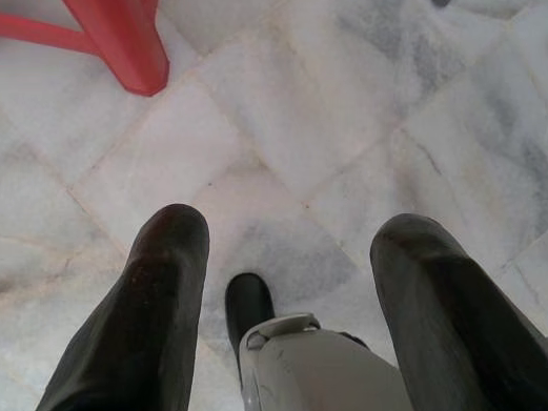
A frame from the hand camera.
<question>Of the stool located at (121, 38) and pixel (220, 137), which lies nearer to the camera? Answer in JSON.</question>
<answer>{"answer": "stool located at (121, 38)"}</answer>
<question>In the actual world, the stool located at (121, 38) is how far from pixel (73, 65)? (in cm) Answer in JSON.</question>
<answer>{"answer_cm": 18.6}</answer>
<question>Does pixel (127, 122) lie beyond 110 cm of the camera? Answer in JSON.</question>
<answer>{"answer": false}</answer>
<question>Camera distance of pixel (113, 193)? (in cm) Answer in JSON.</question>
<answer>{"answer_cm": 64.6}</answer>
